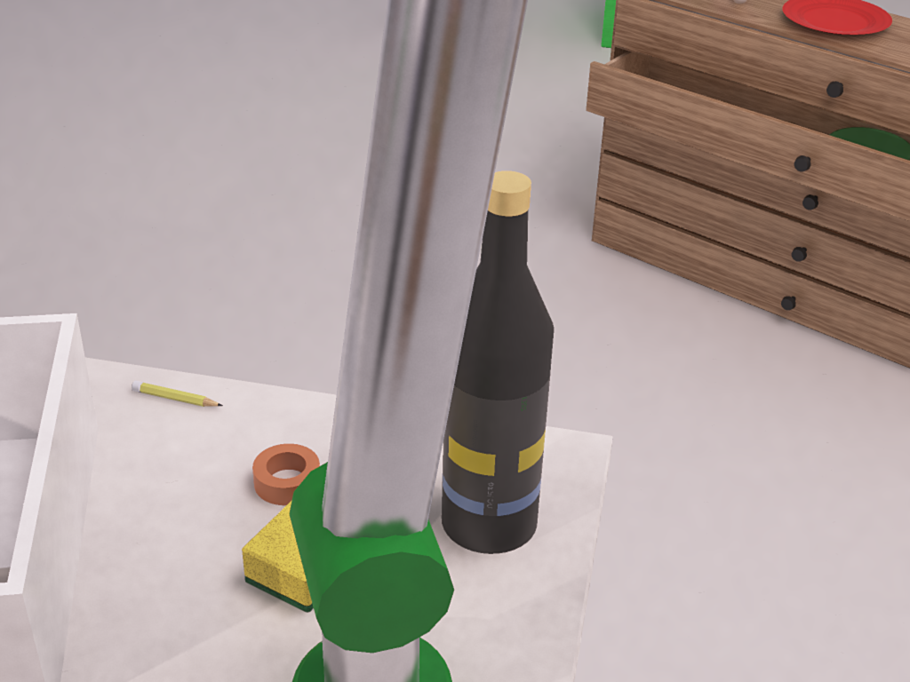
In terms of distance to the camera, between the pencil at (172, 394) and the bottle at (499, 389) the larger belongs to the pencil.
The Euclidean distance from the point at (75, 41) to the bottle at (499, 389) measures 287.9 cm.
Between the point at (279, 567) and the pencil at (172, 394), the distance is 26.1 cm.
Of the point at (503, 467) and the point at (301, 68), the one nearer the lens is the point at (503, 467).
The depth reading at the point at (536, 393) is 87.7 cm.
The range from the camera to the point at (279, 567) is 89.1 cm.
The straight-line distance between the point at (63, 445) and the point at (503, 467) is 32.0 cm.
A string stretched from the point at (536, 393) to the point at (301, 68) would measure 256.5 cm.
